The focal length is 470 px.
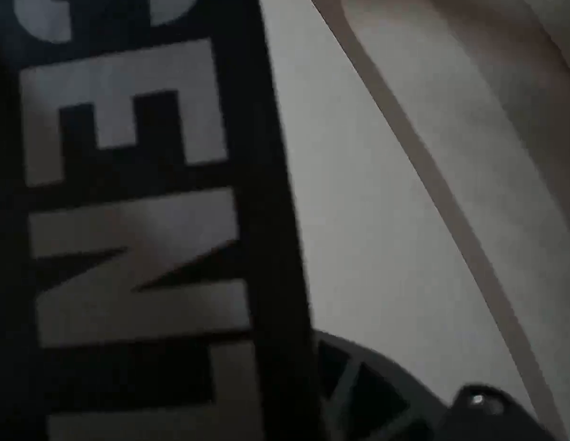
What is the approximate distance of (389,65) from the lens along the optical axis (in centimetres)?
161.2

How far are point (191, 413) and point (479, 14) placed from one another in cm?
191.2

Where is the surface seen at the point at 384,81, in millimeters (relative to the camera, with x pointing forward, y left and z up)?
(1602, -342, 459)

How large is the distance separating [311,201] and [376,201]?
17.4 centimetres

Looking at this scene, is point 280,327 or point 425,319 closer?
point 280,327

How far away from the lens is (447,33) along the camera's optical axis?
1649 mm

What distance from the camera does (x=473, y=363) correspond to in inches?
51.87

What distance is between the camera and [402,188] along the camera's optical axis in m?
1.35

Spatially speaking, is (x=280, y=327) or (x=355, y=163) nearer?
(x=280, y=327)

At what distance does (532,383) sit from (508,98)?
0.92 m

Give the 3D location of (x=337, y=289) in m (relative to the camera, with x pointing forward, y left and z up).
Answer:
(1.302, -0.143, -0.186)

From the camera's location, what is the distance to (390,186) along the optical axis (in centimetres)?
135.2

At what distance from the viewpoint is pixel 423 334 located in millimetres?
1313

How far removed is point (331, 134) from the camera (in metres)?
1.35

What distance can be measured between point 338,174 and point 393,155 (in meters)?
0.16

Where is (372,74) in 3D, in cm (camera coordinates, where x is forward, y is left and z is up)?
(160.1, -30.5, 48.6)

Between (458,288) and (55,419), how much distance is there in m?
1.38

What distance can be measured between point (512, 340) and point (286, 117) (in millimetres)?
978

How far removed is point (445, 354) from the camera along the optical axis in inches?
51.69

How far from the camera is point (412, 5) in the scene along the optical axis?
5.420 feet

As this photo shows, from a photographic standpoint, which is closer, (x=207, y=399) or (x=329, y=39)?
(x=207, y=399)
